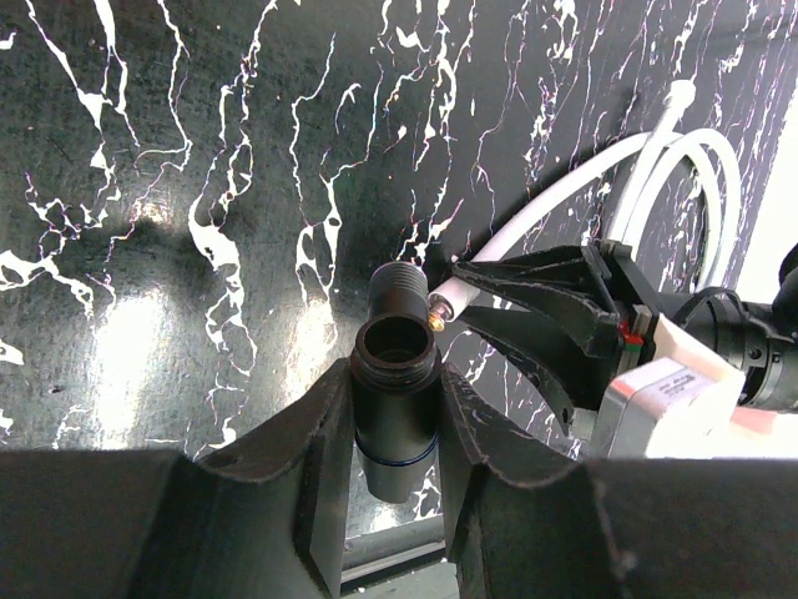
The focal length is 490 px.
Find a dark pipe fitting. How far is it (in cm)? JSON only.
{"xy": [400, 373], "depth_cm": 11.9}
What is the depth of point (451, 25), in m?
0.28
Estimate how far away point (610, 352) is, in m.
0.22
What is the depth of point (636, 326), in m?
0.22
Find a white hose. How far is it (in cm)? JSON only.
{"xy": [455, 293], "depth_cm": 30.7}
